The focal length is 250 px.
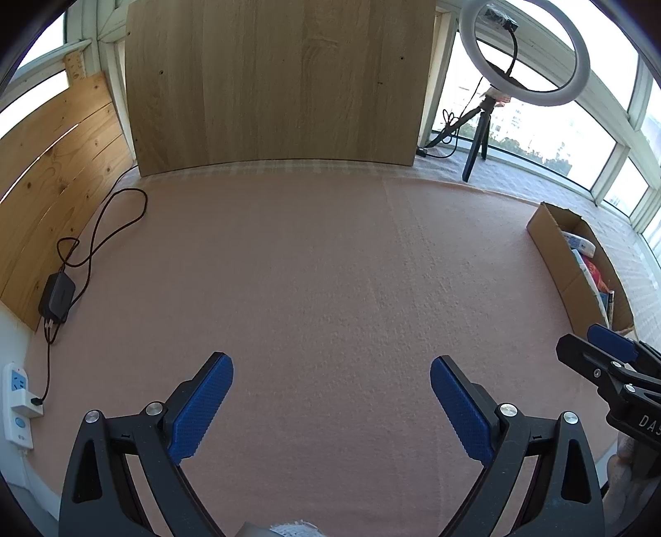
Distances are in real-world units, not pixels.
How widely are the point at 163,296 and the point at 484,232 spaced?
44.6 centimetres

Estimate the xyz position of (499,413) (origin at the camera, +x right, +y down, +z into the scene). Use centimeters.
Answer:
(5.5, 4.3, 6.2)

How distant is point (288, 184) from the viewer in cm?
36.5

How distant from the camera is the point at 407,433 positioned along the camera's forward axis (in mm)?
184

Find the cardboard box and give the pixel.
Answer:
(554, 252)

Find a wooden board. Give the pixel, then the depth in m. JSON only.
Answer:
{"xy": [277, 78], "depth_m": 0.304}

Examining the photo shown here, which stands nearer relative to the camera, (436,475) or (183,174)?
(436,475)

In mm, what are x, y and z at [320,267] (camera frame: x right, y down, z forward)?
(-12, -16, 278)

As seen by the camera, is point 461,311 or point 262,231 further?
point 262,231

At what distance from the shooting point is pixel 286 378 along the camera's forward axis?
208mm

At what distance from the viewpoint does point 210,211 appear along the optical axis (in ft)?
1.06

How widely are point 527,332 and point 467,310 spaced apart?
9.7 cm

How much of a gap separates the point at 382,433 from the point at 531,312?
9.88 inches

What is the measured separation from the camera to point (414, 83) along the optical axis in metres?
0.32

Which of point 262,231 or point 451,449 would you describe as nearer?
point 451,449

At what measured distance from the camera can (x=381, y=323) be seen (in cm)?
24.4

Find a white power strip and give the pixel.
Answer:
(16,405)

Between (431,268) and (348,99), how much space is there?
0.30 metres

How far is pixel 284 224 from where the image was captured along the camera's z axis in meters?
0.31

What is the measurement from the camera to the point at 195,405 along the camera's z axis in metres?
0.07
